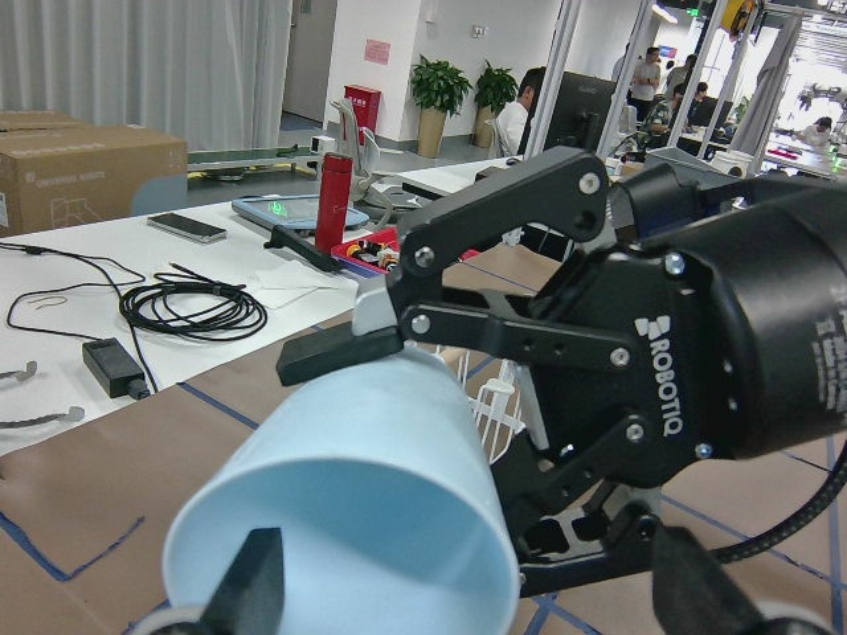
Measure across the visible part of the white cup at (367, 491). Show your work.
Physical size ≈ 6.9 cm
Opposite edges: (199, 491), (495, 491)
Size in pixels = 495 − 199 = 296 px
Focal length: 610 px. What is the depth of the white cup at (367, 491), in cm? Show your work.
Depth = focal length × physical size ÷ size in pixels = 610 × 6.9 ÷ 296 = 14.2 cm
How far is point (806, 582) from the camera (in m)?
0.63
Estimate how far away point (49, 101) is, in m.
3.25
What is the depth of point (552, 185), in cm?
16.4
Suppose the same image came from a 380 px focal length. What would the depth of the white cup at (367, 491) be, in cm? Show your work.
Depth = focal length × physical size ÷ size in pixels = 380 × 6.9 ÷ 296 = 8.9 cm
